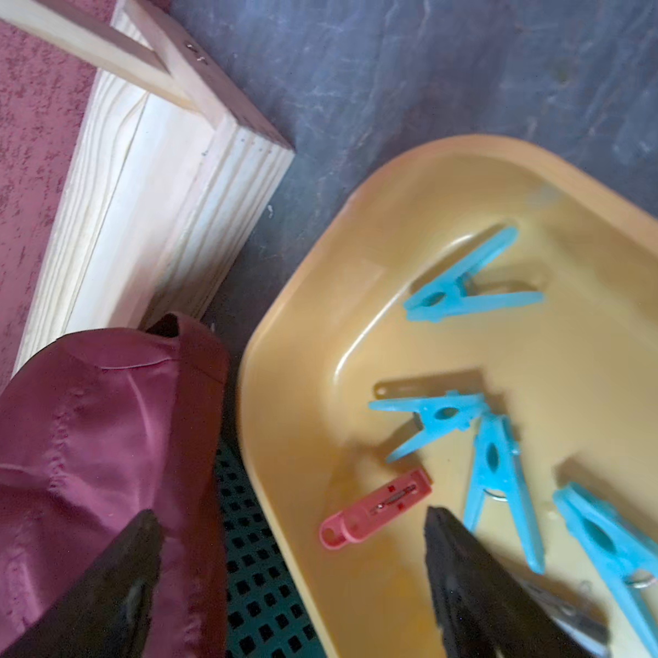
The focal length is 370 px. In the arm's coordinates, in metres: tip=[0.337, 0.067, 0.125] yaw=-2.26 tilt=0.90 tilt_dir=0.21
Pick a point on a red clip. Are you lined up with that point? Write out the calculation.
Red clip: pixel (374, 506)
Where the gripper would land if lowered straight down: (455, 447)
Error right in the image ≈ -0.020 m
Error up in the image ≈ -0.020 m
Image right, in the arm's axes = (cos(yaw), sin(yaw)) = (cos(-2.26), sin(-2.26)) = (-0.636, -0.772)
Image up, in the arm's axes = (-sin(yaw), cos(yaw)) = (0.772, -0.636)
Move = error right * image right + error up * image up = -0.020 * (-0.636, -0.772) + (-0.020) * (0.772, -0.636) = (-0.003, 0.028) m
Goal = tip + move = (0.337, 0.067) + (-0.003, 0.028) = (0.334, 0.095) m
Distance to move = sqrt((-0.003)^2 + 0.028^2) = 0.028 m
Lined up (within 0.02 m)? 0.028 >= 0.02, so no
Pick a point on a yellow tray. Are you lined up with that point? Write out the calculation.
Yellow tray: pixel (623, 398)
Where the gripper would land if lowered straight down: (455, 447)
Error right in the image ≈ 0.059 m
Error up in the image ≈ 0.027 m
Image right, in the arm's axes = (cos(yaw), sin(yaw)) = (cos(-2.26), sin(-2.26)) = (-0.636, -0.772)
Image up, in the arm's axes = (-sin(yaw), cos(yaw)) = (0.772, -0.636)
Move = error right * image right + error up * image up = 0.059 * (-0.636, -0.772) + 0.027 * (0.772, -0.636) = (-0.017, -0.063) m
Goal = tip + move = (0.337, 0.067) + (-0.017, -0.063) = (0.320, 0.004) m
Distance to move = sqrt((-0.017)^2 + (-0.063)^2) = 0.065 m
Lined up (within 0.02 m)? 0.065 >= 0.02, so no
